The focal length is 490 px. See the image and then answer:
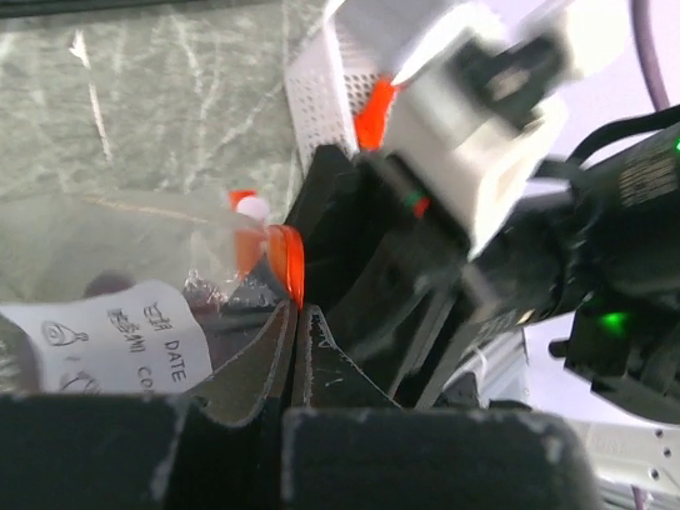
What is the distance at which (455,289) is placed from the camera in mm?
145

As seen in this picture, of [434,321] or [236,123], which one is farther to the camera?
[236,123]

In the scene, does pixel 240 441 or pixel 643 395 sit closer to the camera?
pixel 240 441

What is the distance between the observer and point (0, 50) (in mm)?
310

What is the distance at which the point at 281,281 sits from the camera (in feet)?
0.466

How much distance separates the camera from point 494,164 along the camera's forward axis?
0.437 ft

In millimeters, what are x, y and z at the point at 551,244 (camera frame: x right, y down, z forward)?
(82, -4, 193)

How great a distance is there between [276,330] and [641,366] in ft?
0.571

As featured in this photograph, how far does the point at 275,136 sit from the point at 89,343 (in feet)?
1.198

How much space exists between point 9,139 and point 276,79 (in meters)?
0.248

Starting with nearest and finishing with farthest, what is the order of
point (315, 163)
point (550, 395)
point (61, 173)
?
point (315, 163), point (61, 173), point (550, 395)

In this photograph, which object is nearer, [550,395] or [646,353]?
[646,353]

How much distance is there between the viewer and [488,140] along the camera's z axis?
0.441 ft

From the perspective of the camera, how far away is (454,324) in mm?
157

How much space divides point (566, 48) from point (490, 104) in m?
0.021

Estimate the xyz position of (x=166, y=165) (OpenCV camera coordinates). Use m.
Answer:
(-0.142, -0.073, 0.395)

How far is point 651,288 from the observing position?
177mm

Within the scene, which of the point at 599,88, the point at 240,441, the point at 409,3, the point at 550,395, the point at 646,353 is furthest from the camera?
the point at 550,395

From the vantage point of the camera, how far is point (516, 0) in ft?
2.459

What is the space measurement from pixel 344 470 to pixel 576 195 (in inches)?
7.30

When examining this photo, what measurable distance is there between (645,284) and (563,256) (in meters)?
0.029

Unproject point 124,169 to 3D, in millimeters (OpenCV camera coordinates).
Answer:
(-166, -66, 370)

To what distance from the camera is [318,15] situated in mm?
522
